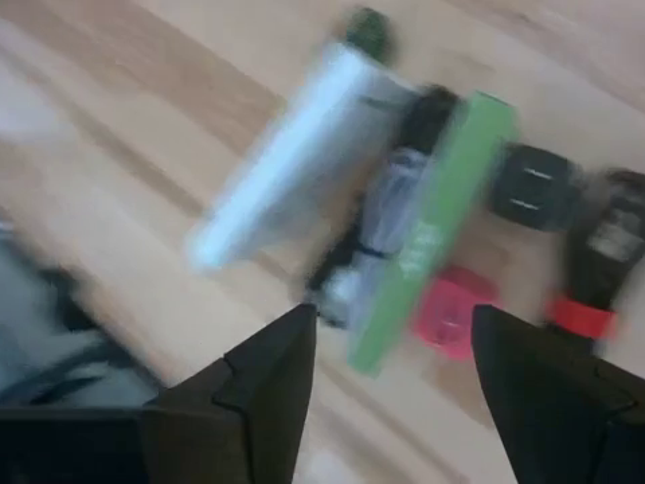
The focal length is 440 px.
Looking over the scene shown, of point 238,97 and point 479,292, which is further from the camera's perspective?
point 238,97

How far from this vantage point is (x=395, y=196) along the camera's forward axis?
217mm

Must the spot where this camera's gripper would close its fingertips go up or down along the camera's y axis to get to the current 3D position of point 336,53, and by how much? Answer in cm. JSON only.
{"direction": "up", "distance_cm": 8.9}

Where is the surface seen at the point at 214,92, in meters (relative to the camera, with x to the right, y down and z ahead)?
(-0.069, -0.097, 0.287)

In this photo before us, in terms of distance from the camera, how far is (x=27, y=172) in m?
0.38

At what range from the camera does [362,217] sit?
242 millimetres

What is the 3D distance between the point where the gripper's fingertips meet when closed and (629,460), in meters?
0.06

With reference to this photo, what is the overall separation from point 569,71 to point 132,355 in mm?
362

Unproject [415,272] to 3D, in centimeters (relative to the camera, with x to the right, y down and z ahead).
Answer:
(3.5, 1.1, 16.0)

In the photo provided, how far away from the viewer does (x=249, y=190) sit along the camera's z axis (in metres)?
0.19

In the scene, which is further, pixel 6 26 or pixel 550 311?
pixel 6 26

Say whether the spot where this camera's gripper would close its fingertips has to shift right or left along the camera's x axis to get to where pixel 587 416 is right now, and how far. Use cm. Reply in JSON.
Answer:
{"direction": "right", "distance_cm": 2.0}

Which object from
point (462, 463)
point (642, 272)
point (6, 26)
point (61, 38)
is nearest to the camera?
point (642, 272)

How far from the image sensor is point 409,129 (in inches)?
8.71

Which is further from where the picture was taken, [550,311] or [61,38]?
[61,38]

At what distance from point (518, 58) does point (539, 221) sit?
0.286ft

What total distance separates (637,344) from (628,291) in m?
0.04

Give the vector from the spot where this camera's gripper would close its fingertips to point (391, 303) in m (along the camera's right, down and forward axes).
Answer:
(0.008, 0.004, 0.059)

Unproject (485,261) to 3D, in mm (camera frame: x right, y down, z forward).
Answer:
(89, 11, 230)

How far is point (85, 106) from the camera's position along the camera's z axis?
1.114 ft

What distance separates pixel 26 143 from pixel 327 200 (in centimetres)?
27.7

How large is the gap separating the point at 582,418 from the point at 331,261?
0.640ft

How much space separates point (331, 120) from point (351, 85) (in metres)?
0.01

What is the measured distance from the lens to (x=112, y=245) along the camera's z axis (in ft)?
1.15

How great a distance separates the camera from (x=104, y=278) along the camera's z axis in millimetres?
362

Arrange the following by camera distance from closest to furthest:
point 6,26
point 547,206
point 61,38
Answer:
1. point 547,206
2. point 61,38
3. point 6,26

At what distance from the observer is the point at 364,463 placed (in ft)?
0.93
